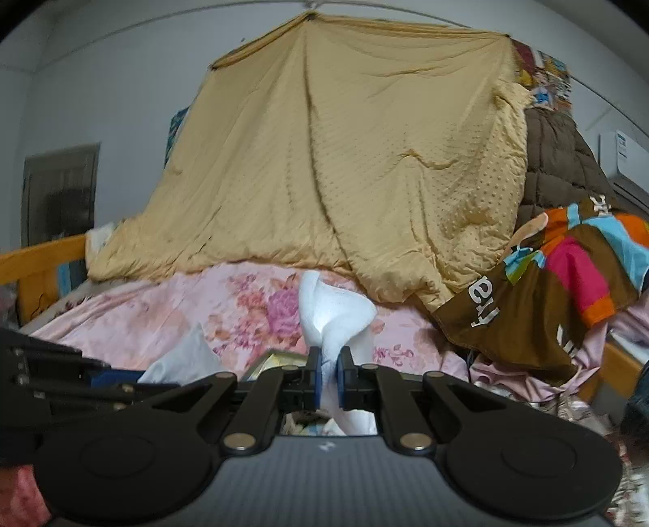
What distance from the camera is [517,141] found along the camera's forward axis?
1.913 ft

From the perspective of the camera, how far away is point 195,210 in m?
0.87

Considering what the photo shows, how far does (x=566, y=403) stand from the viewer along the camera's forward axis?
13.28 inches

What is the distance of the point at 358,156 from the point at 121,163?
1.16 meters

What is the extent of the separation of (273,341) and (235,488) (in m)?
0.57

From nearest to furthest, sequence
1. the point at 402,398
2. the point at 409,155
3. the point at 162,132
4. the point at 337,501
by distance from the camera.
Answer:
the point at 337,501 → the point at 402,398 → the point at 409,155 → the point at 162,132

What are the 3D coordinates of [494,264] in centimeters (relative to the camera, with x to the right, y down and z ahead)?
(38.7, -4.3, 62.5)

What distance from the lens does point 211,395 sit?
0.252 feet

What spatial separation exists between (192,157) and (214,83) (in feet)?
1.23

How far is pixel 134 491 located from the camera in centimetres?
3.4

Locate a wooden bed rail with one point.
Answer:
[41,259]

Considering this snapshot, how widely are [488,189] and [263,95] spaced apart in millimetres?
839

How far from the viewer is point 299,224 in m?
0.78

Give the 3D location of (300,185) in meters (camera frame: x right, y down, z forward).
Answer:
(-0.082, -0.286, 0.852)

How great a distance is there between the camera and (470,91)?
84.6cm

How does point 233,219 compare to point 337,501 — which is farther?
point 233,219

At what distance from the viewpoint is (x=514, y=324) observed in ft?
1.50

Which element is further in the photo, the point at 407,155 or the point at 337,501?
the point at 407,155
